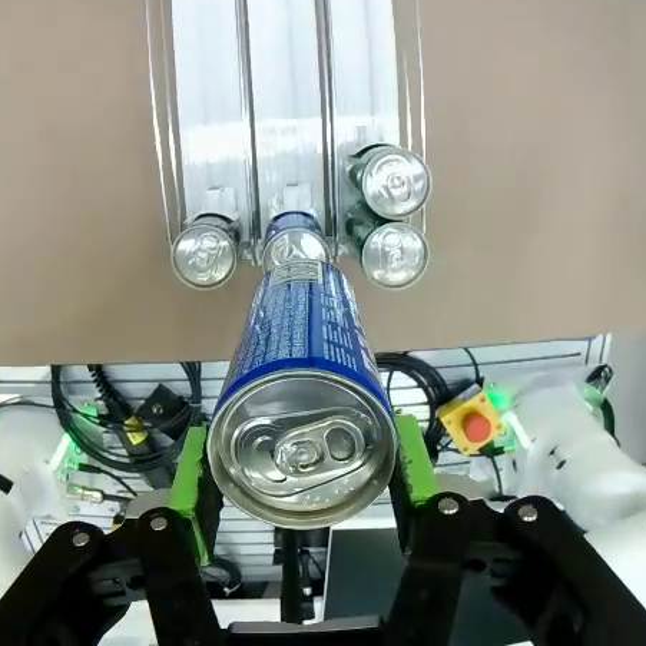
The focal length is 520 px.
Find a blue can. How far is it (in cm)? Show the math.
Pixel: (294, 237)
Edges: (263, 243), (323, 234)
Apparent size = sqrt((323 - 263)**2 + (243 - 234)**2) = 61 px
True size ~ 4.6 cm
Depth = focal length * true size / apparent size = 520 * 4.6 / 61 = 39.2 cm
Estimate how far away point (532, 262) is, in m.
0.518
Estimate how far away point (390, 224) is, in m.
0.371
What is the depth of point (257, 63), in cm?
45.6
